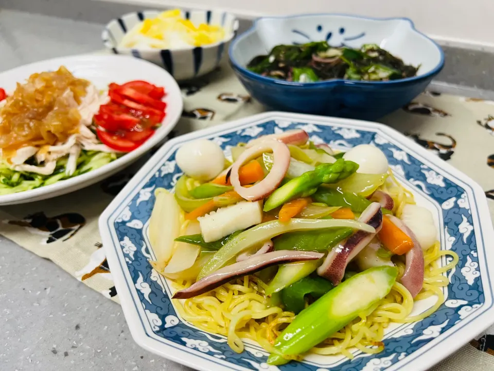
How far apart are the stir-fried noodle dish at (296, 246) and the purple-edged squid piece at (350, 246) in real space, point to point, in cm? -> Best guess: 2.9 cm.
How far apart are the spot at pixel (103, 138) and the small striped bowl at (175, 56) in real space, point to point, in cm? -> Best guess: 13.0 cm.
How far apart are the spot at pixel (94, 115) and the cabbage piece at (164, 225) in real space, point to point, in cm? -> Best guess: 12.9 cm.
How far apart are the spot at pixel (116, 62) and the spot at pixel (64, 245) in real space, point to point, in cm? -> Best guess: 20.9 cm.
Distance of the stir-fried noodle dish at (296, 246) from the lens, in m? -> 0.286 m or so.
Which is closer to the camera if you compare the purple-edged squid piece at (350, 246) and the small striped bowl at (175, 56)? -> The purple-edged squid piece is closer to the camera.
